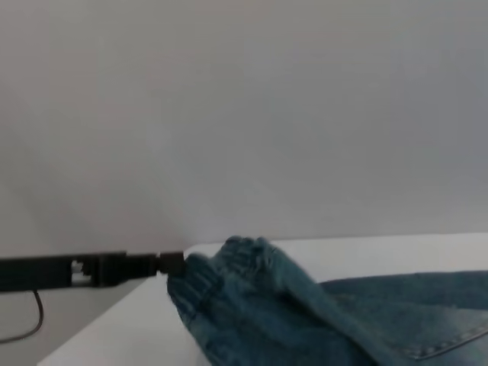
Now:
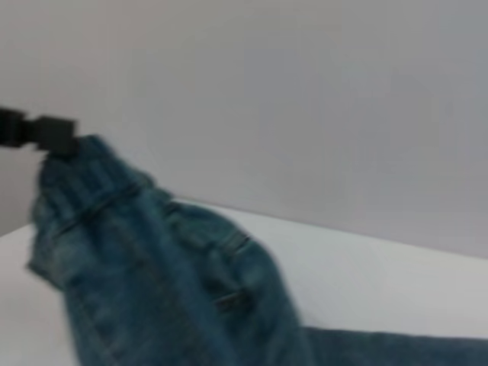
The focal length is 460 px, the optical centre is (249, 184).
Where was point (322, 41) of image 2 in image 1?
[308, 90]
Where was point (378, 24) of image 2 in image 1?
[344, 66]
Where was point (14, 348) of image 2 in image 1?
out of view
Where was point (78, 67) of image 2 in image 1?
[139, 157]
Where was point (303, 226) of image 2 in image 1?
[347, 241]
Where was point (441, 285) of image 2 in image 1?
[464, 263]
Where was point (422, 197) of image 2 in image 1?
[431, 191]
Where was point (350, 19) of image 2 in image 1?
[323, 68]
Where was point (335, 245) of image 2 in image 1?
[375, 251]
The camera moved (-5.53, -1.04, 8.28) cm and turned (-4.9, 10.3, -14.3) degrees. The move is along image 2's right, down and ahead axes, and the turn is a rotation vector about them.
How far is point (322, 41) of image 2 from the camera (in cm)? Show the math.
In image 1: (308, 90)
Lens distortion: small
Corrected for the turn = (308, 90) rotated by (4.9, -10.3, 14.3) degrees = (253, 57)
Disparity in x = 253 − 322 = -69 px
Pixels from centre = 253 − 249 = 4 px
Depth = (focal length × move right − pixels from centre × move ahead) ÷ disparity = (460 × (-5.53) − 4 × 8.28) ÷ (-69) = (-2543.8 − 33.12) ÷ (-69) = -2576.92 ÷ (-69) = 37.3 cm
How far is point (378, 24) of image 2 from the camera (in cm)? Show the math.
In image 1: (344, 66)
Lens distortion: small
Corrected for the turn = (344, 66) rotated by (4.9, -10.3, 14.3) degrees = (293, 44)
Disparity in x = 293 − 378 = -85 px
Pixels from centre = 293 − 249 = 44 px
Depth = (focal length × move right − pixels from centre × move ahead) ÷ disparity = (460 × (-5.53) − 44 × 8.28) ÷ (-85) = (-2543.8 − 364.32) ÷ (-85) = -2908.12 ÷ (-85) = 34.2 cm
